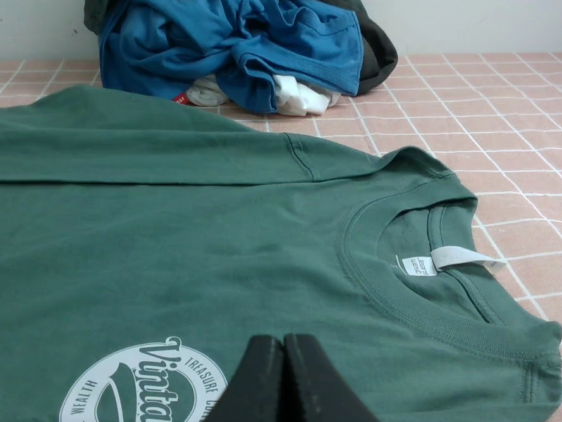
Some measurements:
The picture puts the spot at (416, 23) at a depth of 74.9 centimetres.
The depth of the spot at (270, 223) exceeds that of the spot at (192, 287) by 6.5 centimetres.
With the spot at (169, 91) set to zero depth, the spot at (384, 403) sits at -29.8 centimetres.
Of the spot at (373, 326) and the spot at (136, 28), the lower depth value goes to the spot at (373, 326).
